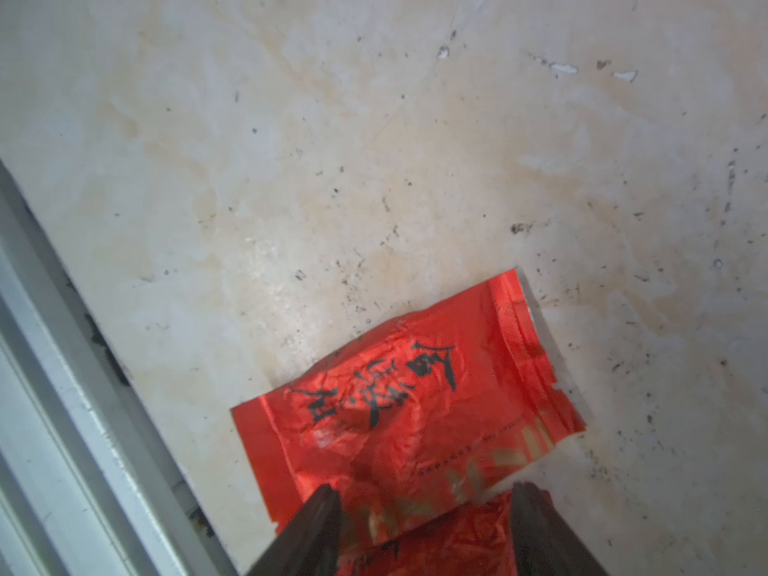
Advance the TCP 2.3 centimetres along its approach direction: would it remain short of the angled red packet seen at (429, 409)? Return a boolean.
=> False
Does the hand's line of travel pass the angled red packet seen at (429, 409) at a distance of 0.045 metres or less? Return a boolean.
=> True
